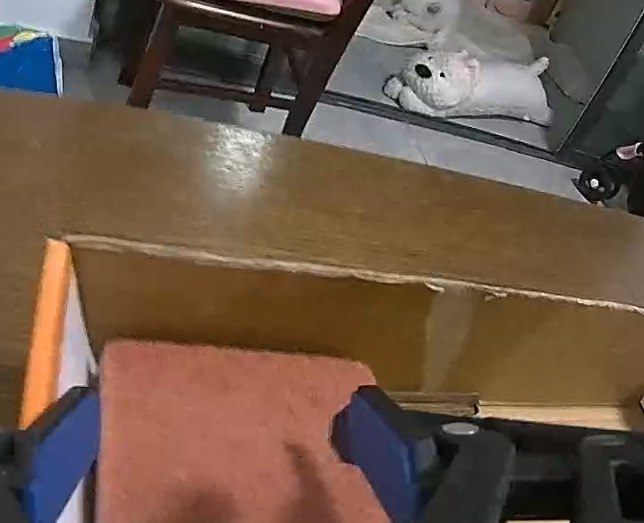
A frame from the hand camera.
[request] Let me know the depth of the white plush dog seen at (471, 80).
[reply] Approx. 221.2 centimeters.
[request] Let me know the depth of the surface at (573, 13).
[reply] Approx. 311.0 centimeters.
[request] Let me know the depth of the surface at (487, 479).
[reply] Approx. 9.0 centimeters.
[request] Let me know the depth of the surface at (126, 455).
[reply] Approx. 18.9 centimeters.
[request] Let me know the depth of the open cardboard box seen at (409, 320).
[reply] Approx. 24.7 centimeters.
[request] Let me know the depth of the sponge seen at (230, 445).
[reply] Approx. 20.5 centimeters.
